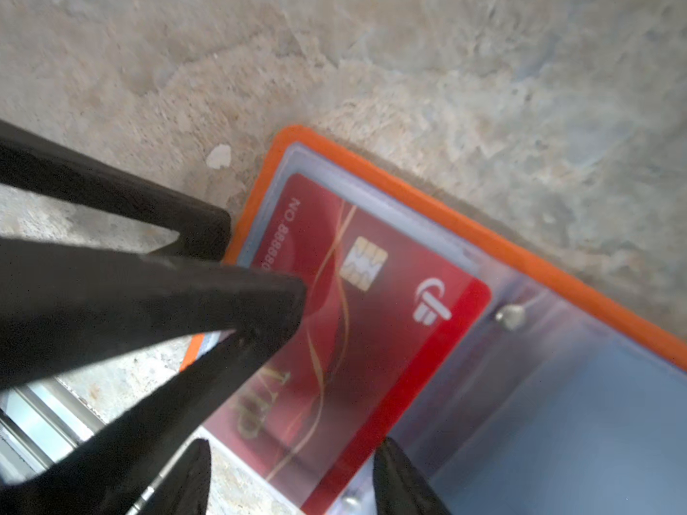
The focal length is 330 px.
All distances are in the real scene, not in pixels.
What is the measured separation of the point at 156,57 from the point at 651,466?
0.537 feet

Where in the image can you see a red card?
(366, 360)

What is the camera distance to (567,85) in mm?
81

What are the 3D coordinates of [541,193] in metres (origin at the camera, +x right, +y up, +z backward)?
(0.044, 0.014, -0.085)

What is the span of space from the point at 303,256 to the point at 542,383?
6.4cm

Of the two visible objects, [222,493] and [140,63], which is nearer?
[140,63]

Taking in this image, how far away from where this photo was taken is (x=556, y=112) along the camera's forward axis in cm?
8.2

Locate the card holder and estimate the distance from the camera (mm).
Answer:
[493, 238], 87 mm

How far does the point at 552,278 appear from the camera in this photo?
86mm

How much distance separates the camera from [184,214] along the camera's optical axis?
8.6cm

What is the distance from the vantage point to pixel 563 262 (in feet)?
0.285

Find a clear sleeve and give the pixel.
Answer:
(544, 350)

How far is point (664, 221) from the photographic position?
0.082 meters

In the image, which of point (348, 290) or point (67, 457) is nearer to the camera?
point (67, 457)

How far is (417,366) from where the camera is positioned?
0.288ft

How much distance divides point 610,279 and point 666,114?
32 mm

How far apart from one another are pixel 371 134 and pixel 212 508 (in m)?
0.148

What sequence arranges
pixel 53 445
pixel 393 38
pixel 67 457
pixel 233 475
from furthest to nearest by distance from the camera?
pixel 53 445 > pixel 233 475 > pixel 393 38 > pixel 67 457

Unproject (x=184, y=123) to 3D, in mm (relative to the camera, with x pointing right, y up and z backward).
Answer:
(-51, 40, -99)

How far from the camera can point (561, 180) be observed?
0.084 m
